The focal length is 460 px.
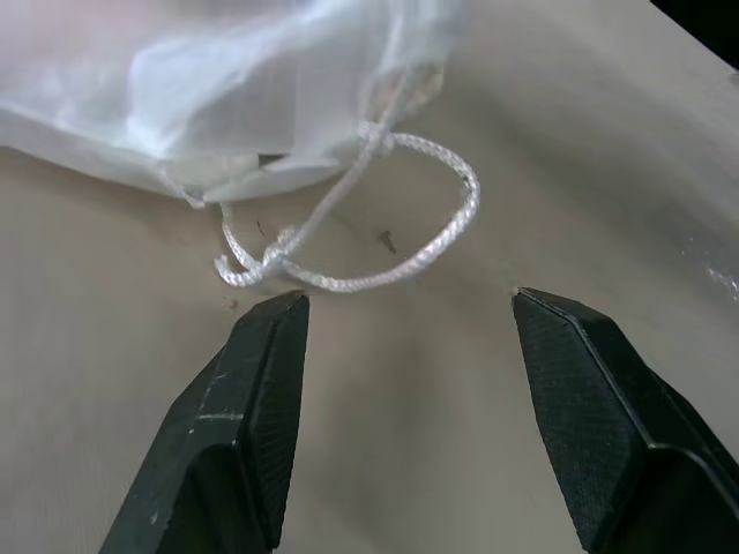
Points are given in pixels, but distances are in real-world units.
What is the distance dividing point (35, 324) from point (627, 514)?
11.2cm

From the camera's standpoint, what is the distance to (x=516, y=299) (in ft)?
0.341

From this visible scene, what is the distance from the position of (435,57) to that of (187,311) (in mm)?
88

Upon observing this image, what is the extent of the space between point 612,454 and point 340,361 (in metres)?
0.066

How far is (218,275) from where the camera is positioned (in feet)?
0.386

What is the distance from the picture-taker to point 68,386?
0.089 metres

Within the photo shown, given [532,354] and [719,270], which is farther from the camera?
[719,270]

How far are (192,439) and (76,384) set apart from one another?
4.6 cm

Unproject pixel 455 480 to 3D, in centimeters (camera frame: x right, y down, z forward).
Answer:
(2.0, 4.8, 10.6)

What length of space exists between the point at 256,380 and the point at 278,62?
0.217 ft

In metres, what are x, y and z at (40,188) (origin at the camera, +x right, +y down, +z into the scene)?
(-0.079, -0.022, 0.108)

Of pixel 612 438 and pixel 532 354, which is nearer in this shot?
pixel 612 438

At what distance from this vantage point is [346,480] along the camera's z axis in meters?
0.094

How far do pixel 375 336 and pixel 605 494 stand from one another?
6.8cm

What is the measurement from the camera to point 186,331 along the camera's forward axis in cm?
10.4

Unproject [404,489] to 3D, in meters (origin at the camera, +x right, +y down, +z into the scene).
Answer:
(0.008, 0.047, 0.100)

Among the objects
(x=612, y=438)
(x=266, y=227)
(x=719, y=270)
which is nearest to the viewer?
(x=612, y=438)

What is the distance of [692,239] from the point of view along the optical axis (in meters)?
0.232

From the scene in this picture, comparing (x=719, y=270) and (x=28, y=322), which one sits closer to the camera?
(x=28, y=322)

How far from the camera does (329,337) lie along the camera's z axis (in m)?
0.118

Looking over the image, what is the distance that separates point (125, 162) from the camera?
0.101 metres

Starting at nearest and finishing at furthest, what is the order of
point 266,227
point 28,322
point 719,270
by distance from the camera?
point 28,322
point 266,227
point 719,270

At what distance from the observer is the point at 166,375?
9.5 cm
